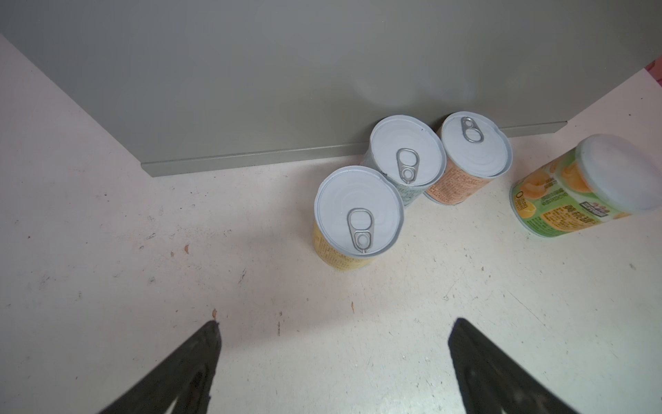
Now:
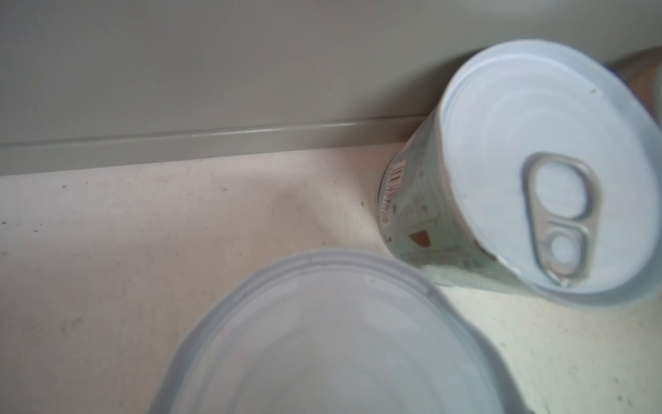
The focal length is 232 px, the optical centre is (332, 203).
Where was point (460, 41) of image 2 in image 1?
[377, 115]
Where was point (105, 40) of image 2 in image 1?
[271, 120]
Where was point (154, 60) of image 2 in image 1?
[280, 124]
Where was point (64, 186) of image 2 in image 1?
[215, 177]
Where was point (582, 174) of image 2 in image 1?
[414, 153]
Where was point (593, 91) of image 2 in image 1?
[422, 129]
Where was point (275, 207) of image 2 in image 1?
[309, 183]
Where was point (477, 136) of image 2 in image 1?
[382, 143]
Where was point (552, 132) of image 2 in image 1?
[406, 142]
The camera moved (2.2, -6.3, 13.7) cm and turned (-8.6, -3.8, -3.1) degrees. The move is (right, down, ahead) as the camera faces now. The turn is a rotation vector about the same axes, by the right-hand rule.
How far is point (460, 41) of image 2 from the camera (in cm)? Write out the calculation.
Match in image 1: (377, 115)
Lens distortion: small, but non-square pixels can throw off triangulation
Depth ≈ 7.6 cm
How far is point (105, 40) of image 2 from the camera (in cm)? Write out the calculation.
Match in image 1: (271, 120)
Lens distortion: small, but non-square pixels can throw off triangulation
Depth ≈ 6.1 cm
